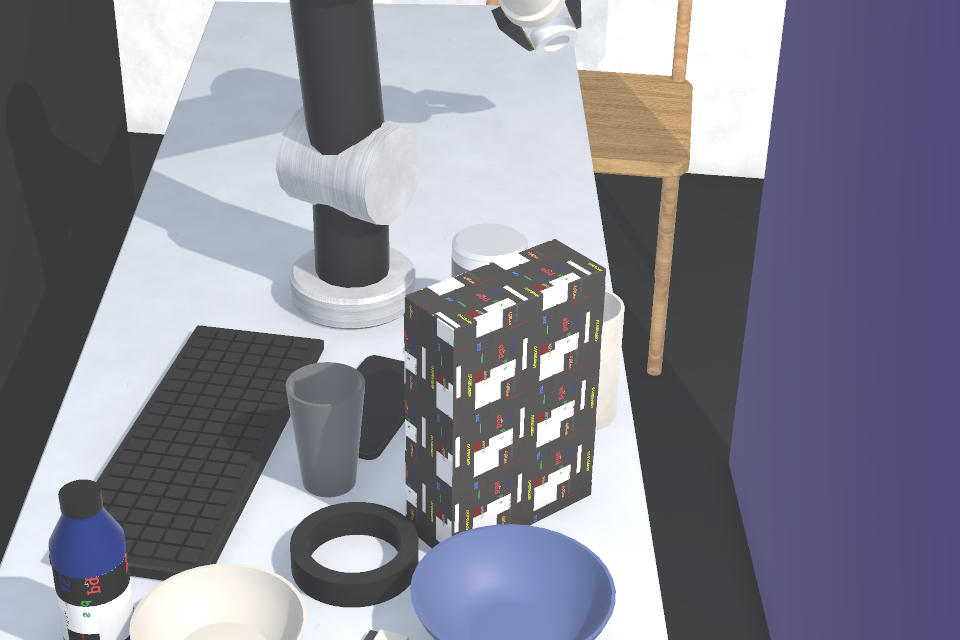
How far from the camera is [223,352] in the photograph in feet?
4.98

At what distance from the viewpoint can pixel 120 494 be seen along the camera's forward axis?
1.33 meters

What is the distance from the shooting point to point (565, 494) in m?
1.34

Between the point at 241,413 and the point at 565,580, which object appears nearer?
the point at 565,580

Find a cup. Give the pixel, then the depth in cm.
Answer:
[327, 425], 130.8 cm

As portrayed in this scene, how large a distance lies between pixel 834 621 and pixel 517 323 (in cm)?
103.1

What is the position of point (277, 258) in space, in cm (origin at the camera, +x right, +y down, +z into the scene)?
(-21.9, -6.7, 171.1)

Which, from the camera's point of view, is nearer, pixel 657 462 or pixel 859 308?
pixel 859 308

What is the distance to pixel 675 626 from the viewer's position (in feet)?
8.15

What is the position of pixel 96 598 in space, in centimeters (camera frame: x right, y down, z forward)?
(-27.9, 20.2, 114.7)

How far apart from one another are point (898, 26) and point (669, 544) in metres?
1.13

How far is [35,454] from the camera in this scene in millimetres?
1969

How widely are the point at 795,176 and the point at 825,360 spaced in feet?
1.09

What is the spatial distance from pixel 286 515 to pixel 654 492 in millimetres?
1524

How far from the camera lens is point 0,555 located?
5.972ft

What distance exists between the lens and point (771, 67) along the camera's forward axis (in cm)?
369.8

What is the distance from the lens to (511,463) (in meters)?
1.28

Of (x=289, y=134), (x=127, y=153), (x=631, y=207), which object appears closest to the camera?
(x=289, y=134)
